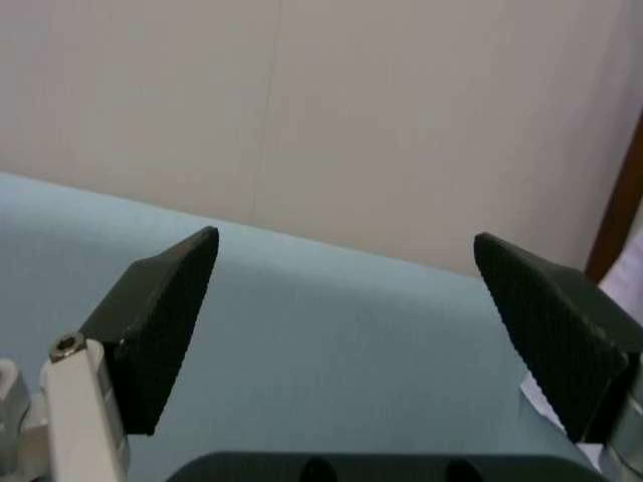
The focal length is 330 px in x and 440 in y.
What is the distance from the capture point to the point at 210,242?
0.395 feet

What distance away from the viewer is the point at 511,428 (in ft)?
2.261

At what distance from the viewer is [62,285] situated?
0.511 m

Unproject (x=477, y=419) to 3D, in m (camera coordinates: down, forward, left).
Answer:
(0.276, 0.675, -0.332)

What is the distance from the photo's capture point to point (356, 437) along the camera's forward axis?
640mm

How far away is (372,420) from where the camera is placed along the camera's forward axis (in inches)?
25.13

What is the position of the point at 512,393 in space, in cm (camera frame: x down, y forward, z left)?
(23.5, 67.5, -40.6)

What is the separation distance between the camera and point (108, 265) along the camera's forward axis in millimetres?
517

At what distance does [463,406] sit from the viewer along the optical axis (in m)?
0.664

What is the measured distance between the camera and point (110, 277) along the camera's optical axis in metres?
0.518

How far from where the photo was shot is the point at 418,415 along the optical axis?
2.137 feet
